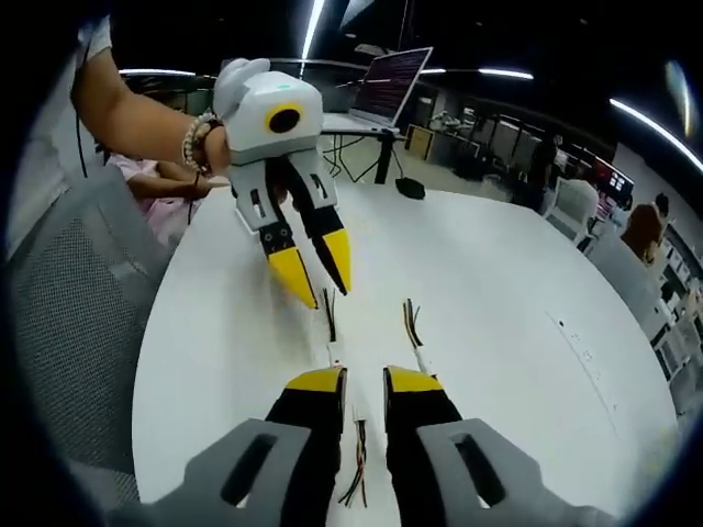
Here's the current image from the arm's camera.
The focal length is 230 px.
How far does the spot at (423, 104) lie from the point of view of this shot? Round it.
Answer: approx. 4.0 m
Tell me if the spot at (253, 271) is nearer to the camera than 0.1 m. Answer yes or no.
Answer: no
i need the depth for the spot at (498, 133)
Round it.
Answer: approx. 3.8 m
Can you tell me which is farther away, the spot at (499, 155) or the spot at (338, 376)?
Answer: the spot at (499, 155)
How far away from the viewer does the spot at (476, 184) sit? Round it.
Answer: approx. 3.8 m
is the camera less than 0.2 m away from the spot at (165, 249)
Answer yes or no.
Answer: no
